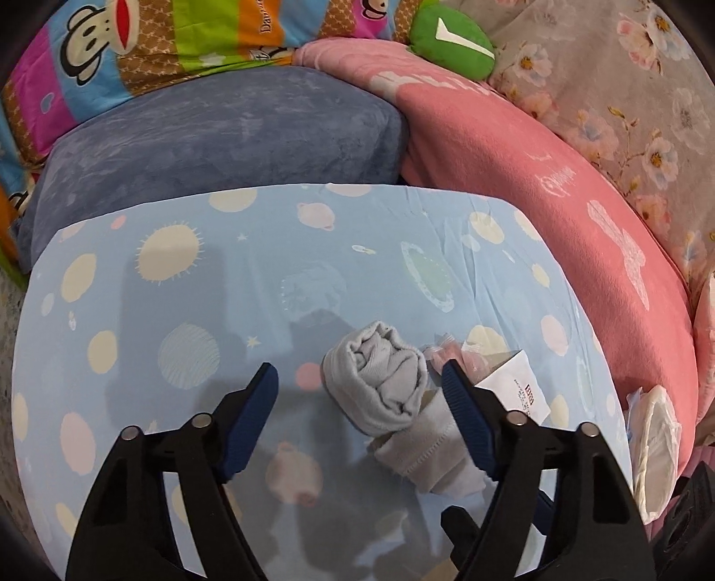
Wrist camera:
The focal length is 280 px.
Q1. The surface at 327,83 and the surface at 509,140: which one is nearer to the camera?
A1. the surface at 509,140

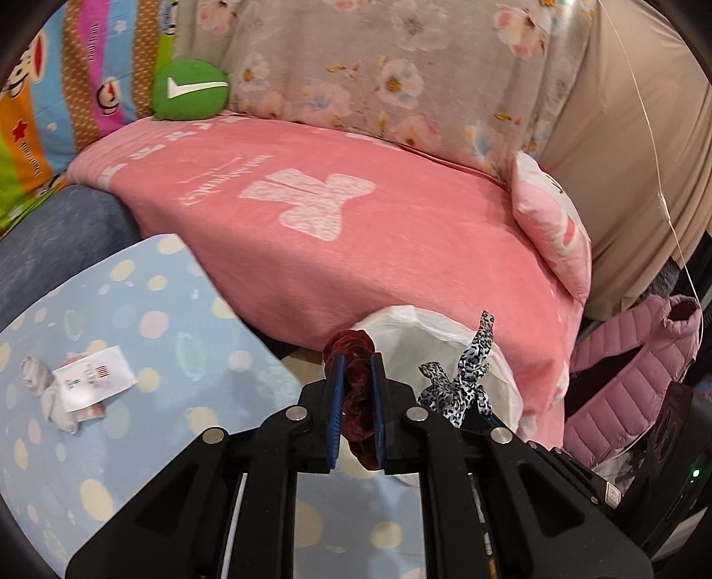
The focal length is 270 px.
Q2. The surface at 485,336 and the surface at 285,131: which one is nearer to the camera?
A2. the surface at 485,336

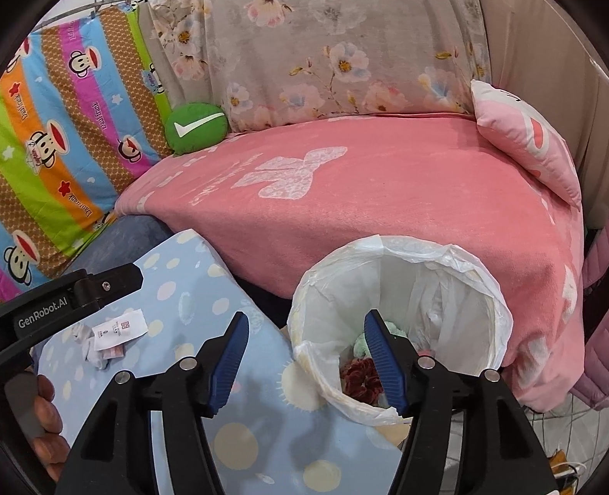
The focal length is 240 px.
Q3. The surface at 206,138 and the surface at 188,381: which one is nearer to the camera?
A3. the surface at 188,381

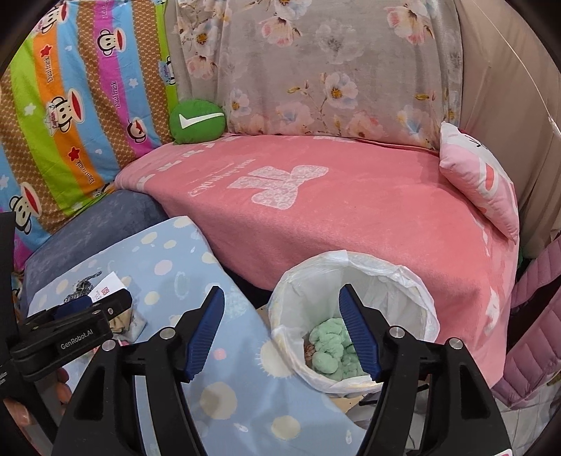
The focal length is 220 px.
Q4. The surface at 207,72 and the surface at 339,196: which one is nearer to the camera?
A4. the surface at 339,196

